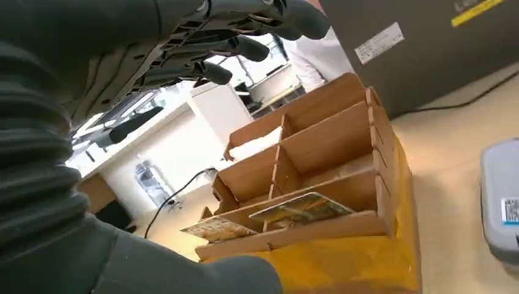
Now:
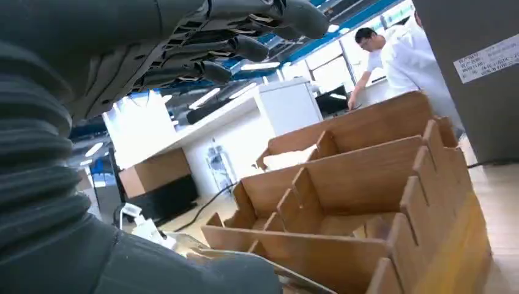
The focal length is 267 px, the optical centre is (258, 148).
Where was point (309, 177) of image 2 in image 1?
[285, 153]
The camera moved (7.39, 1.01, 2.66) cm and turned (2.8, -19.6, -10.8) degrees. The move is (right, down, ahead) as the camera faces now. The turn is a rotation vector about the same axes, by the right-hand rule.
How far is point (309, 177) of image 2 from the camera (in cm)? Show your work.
Match in image 1: (285, 153)
Lens distortion: small
Corrected for the turn = (285, 153) rotated by (-2.8, 19.6, 10.8) degrees = (381, 182)
Disparity in x = 381 - 309 = 72 px
Pixels from centre = 381 - 258 = 123 px
Depth = (focal length * move right - pixels from centre * move ahead) / disparity = (267 * 7.39 - 123 * 2.66) / 72 = (1973.13 - 327.18) / 72 = 1645.95 / 72 = 22.9 cm
